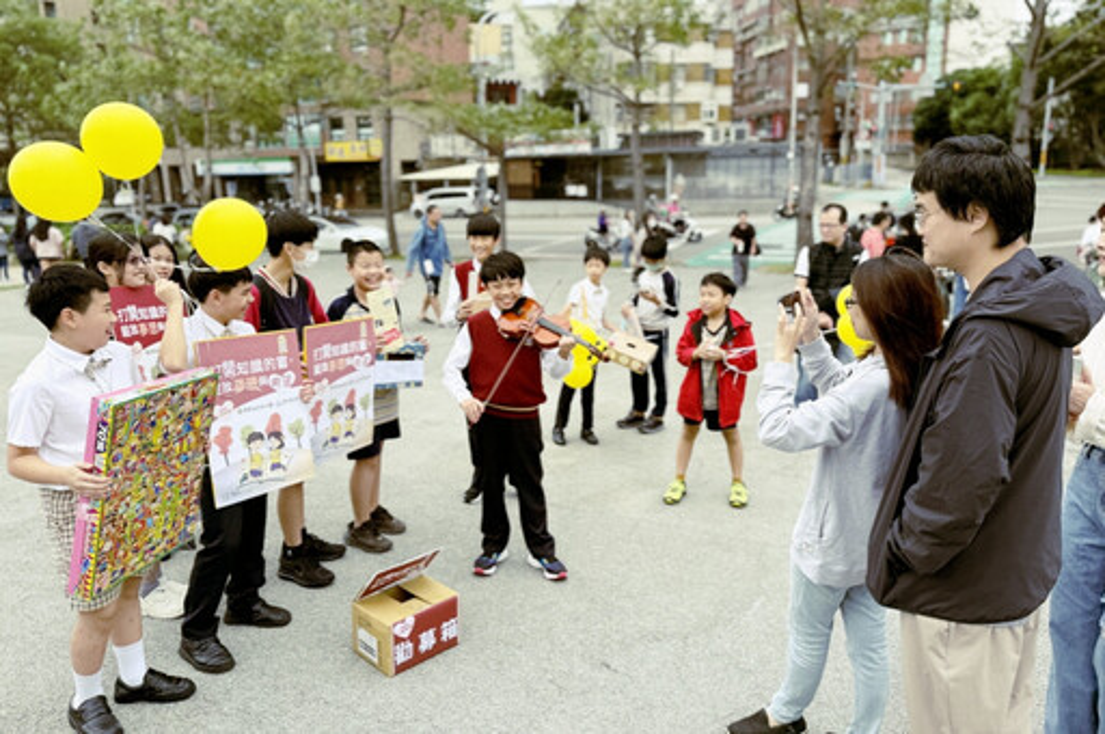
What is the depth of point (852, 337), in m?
3.161
